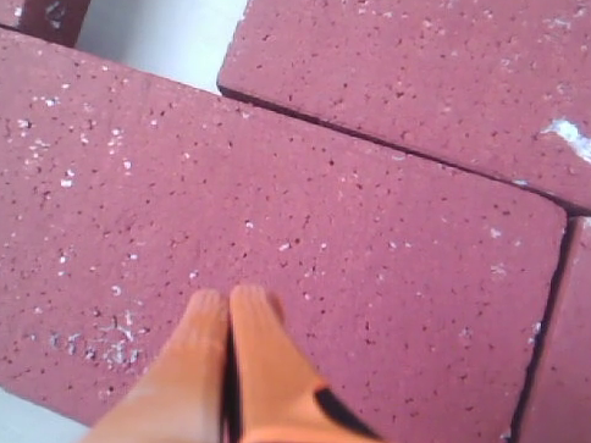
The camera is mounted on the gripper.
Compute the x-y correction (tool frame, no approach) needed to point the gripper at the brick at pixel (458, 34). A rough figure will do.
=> Right 8 cm, up 4 cm
